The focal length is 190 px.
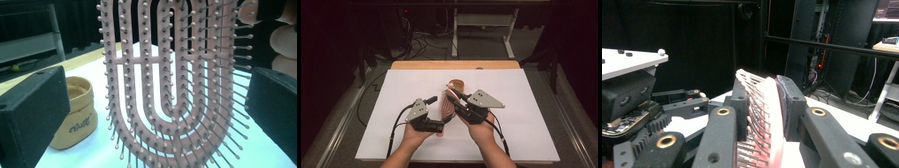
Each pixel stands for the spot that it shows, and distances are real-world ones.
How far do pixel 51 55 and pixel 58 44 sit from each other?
0.445m

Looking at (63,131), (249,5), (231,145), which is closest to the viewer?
(249,5)

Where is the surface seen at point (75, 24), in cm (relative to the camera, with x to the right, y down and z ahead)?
(-81.9, -66.9, 215.8)

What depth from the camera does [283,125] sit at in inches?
2.95

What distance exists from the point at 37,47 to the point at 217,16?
6.218 ft

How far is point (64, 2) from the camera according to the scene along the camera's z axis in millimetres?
1158

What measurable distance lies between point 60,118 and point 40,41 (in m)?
1.881

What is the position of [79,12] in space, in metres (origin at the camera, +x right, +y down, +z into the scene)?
(-0.766, -0.795, 2.149)

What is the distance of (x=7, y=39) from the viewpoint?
1530 millimetres

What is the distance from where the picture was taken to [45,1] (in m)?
1.076

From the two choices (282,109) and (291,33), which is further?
(291,33)

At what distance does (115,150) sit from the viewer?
27.5cm

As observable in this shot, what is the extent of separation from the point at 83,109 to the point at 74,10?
2.131 metres

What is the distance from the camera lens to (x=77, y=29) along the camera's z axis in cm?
220.1

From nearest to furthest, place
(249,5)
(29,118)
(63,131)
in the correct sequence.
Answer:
(29,118) → (249,5) → (63,131)

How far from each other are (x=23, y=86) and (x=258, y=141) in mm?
333

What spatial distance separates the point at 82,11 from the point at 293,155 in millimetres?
2395

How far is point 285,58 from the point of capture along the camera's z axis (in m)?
0.136

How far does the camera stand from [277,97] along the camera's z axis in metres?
0.077

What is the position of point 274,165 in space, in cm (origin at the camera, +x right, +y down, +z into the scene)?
(17.6, 11.4, 26.4)

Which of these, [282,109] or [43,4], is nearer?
[282,109]

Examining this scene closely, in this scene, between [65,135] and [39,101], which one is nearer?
[39,101]

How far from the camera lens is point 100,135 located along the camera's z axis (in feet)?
0.978
